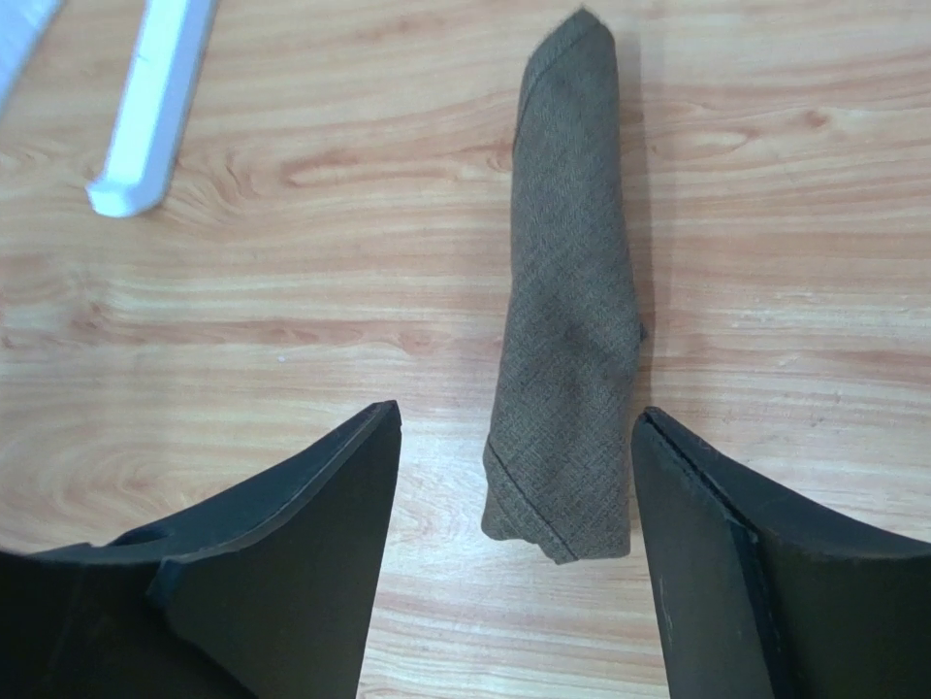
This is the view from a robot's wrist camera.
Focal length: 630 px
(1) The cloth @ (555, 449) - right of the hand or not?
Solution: Yes.
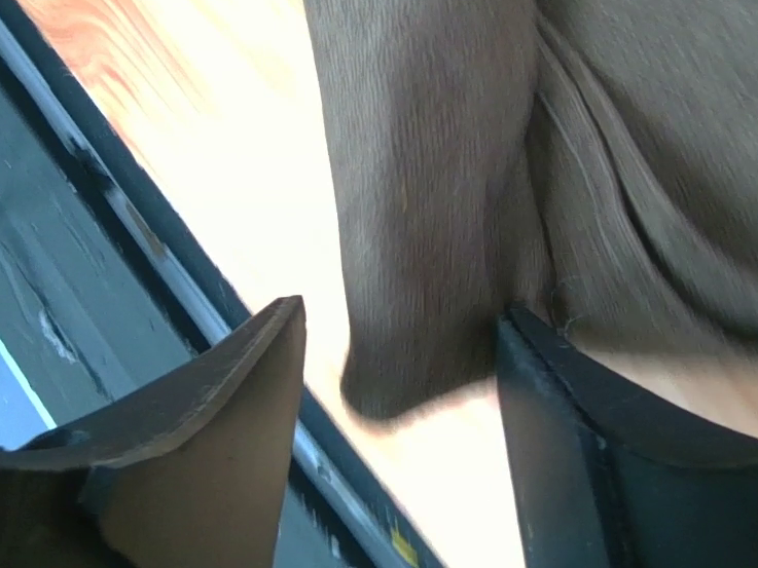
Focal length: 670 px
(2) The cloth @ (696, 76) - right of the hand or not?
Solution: Yes.
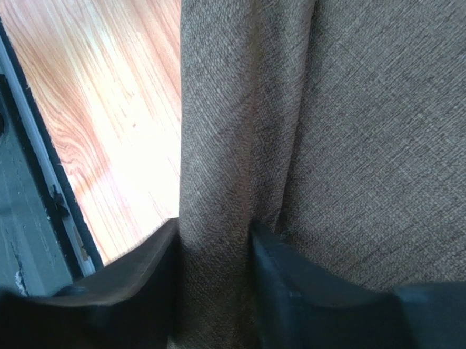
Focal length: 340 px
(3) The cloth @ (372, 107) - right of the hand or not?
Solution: Yes.
